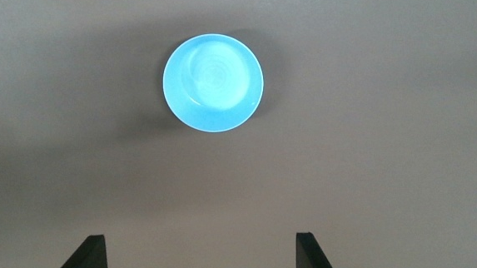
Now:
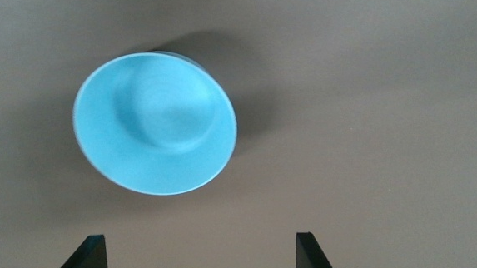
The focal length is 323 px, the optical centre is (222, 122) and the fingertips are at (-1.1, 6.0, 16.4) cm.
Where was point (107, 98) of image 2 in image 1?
[180, 66]
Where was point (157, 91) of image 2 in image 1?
[211, 65]
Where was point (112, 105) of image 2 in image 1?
[181, 72]
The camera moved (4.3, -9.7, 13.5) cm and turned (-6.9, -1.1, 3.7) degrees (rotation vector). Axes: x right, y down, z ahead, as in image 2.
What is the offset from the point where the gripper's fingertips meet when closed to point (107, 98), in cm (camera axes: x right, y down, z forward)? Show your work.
Same point in image 1: (180, 66)
Lens distortion: small
Corrected for the turn = (180, 66) rotated by (6.9, 1.1, -3.7) degrees = (180, 28)
Parallax in x = 180 - 107 = 73 px
Pixels from centre = 180 - 222 = -42 px
Depth = (focal length × move right - pixels from centre × move ahead) / parallax = (323 × 4.3 - (-42) × 13.5) / 73 = (1388.9 - (-567)) / 73 = 1955.9 / 73 = 26.8 cm
Right of the camera = (x - centre x) × depth / focal length = (107 - 222) × 26.8 / 323 = -9.5 cm
Down from the camera = (y - centre y) × depth / focal length = (98 - 122) × 26.8 / 323 = -2.0 cm
Offset = (right, down, depth) - fingertips = (-9.5, -2.0, 26.8) - (-1.1, 6.0, 16.4) = (-8.4, -8.0, 10.4) cm
Between the fingers? no
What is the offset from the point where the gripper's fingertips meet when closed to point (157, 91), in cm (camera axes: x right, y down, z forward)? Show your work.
Same point in image 1: (211, 65)
Lens distortion: small
Corrected for the turn = (211, 65) rotated by (6.9, 1.1, -3.7) degrees = (212, 25)
Parallax in y = 25 - 91 = -66 px
Pixels from centre = 25 - 122 = -97 px
Depth = (focal length × move down - pixels from centre × move ahead) / parallax = (323 × (-9.7) - (-97) × 13.5) / (-66) = (-3133.1 - (-1309.5)) / (-66) = -1823.6 / (-66) = 27.6 cm
Right of the camera = (x - centre x) × depth / focal length = (157 - 222) × 27.6 / 323 = -5.6 cm
Down from the camera = (y - centre y) × depth / focal length = (91 - 122) × 27.6 / 323 = -2.6 cm
Offset = (right, down, depth) - fingertips = (-5.6, -2.6, 27.6) - (-1.1, 6.0, 16.4) = (-4.5, -8.6, 11.2) cm
Between the fingers? no
